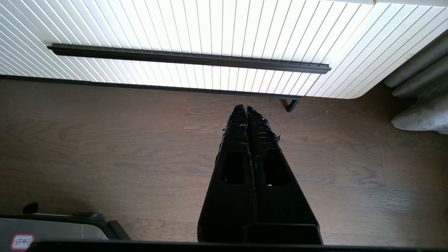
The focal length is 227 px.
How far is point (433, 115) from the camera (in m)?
0.633
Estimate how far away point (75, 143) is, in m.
0.691
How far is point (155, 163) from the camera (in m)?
0.673
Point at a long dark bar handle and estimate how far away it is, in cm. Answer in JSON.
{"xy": [189, 58], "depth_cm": 46.6}
